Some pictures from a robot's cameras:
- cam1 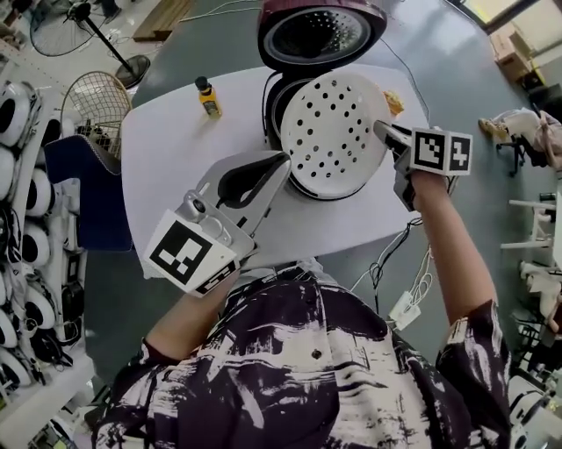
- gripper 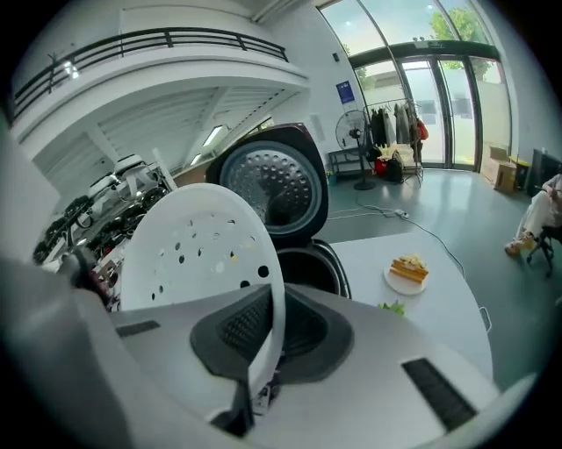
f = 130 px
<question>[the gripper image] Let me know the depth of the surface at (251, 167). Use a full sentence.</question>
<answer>The z-distance from the camera to the surface at (251, 167) is 0.27 m.</answer>
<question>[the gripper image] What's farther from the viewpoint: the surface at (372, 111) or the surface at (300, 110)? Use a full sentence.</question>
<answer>Comparing the surface at (372, 111) with the surface at (300, 110), the object at greater depth is the surface at (300, 110).</answer>
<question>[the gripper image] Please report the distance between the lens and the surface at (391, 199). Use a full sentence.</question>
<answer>The estimated depth of the surface at (391, 199) from the camera is 1.73 m.</answer>
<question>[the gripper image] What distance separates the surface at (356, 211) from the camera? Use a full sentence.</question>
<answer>From the lens, the surface at (356, 211) is about 1.85 m away.</answer>
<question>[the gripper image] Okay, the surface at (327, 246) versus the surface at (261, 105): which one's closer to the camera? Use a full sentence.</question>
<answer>Of the surface at (261, 105) and the surface at (327, 246), the one nearer the lens is the surface at (327, 246).</answer>
